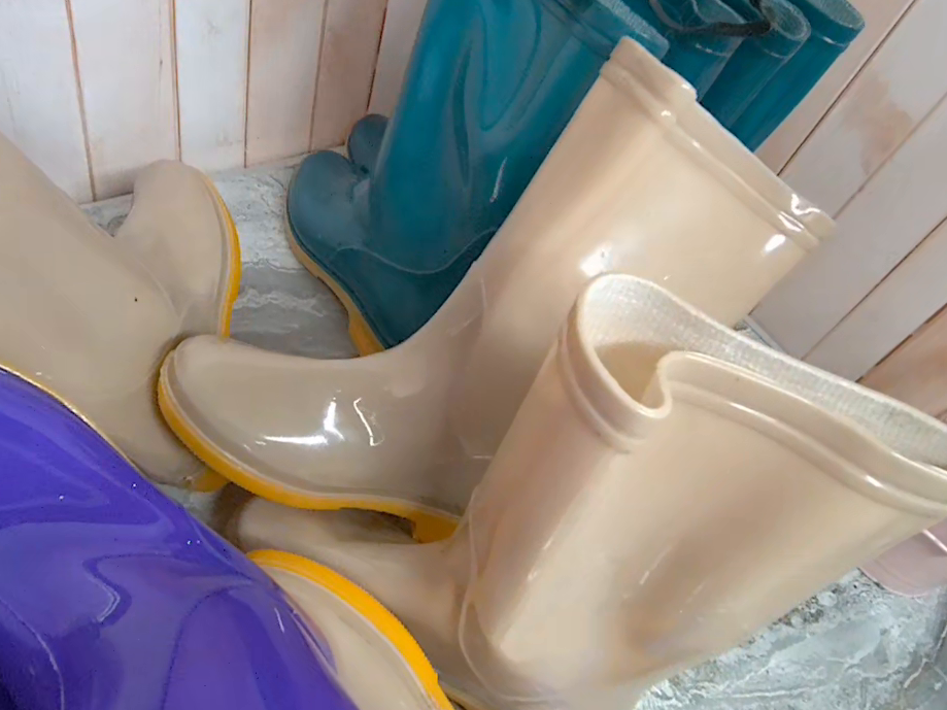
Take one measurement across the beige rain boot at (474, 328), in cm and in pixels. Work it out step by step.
Physical span ≈ 27.4 cm
Edges: (245, 487), (741, 145)
Span in the image = sqrt((741 - 245)^2 + (487 - 145)^2) = 602 px
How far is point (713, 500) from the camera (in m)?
0.246
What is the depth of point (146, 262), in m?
0.403
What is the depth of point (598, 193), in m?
0.291
